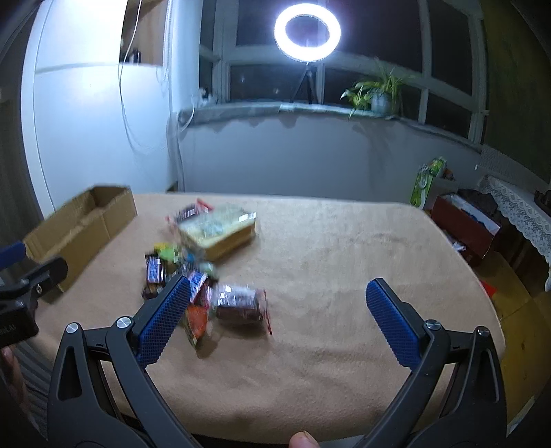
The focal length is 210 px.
[request] Could you estimate how far the cake seen at (241,303) is from the camera (mm)? A rough figure will do.
[reply] The z-distance from the camera to the cake seen at (241,303) is 196mm.
[request] Please determine how far apart the cake seen at (241,303) and the pack seen at (220,230) are. (Unit: mm) A rough figure will do.
[reply] The estimated distance from the pack seen at (220,230) to the cake seen at (241,303) is 137mm.
[request] Is the pack seen at (220,230) more distant from the camera than 200mm? Return a boolean.
[reply] True
[request] distance from camera to the green carton seen at (426,183) (mm)? A rough figure will do.
[reply] Relative to the camera, the green carton seen at (426,183) sits at a depth of 765mm.
[request] Checking: how far is the surface at (252,164) from my camera right now (mm)? A rough figure will do.
[reply] Looking through the camera, the surface at (252,164) is about 852mm away.
[request] Kindly provide the distance between the surface at (181,191) and the green carton seen at (426,183). (Unit: mm) A rough figure will do.
[reply] A string stretched from the surface at (181,191) to the green carton seen at (426,183) would measure 1135mm.
